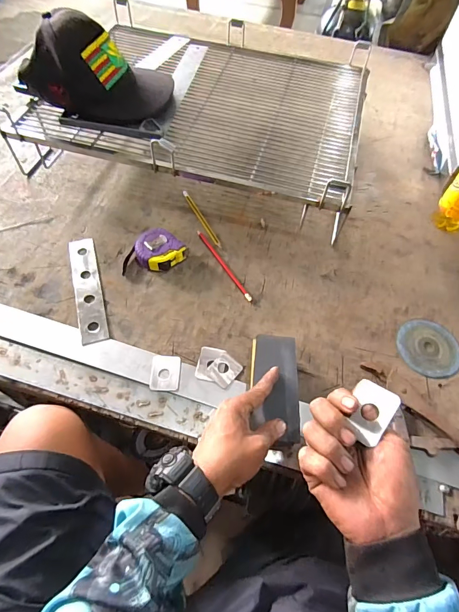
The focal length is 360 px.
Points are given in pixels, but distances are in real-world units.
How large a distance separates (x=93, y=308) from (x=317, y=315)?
346 mm

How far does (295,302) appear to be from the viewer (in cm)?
57.8

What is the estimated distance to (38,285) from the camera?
1.884 feet

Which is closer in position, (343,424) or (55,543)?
(343,424)

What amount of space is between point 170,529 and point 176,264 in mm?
393

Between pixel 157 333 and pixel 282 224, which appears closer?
pixel 157 333

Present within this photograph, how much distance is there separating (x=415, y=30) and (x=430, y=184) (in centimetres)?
64.5

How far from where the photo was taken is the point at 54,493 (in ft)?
1.265

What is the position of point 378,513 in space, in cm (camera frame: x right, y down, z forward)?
(12.3, 17.2, 30.0)

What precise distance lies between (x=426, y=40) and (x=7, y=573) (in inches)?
58.60

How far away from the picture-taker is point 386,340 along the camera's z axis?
0.551m

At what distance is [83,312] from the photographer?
0.545 metres

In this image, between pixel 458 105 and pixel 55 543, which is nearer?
pixel 55 543

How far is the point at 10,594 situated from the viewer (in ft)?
1.116

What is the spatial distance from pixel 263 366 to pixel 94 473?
0.250 metres

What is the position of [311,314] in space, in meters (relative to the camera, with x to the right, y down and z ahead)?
(0.128, 0.013, 0.568)

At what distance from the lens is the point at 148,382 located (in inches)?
19.55

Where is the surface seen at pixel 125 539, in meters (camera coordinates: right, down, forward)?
(-0.086, 0.193, 0.299)

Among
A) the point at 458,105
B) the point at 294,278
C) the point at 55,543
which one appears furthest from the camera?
the point at 458,105

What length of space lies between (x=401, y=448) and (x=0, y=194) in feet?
2.471

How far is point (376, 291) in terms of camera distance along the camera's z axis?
0.595 metres

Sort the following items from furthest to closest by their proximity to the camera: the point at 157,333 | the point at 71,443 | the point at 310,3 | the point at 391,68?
the point at 310,3 > the point at 391,68 > the point at 157,333 > the point at 71,443

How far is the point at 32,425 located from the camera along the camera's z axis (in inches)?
16.64
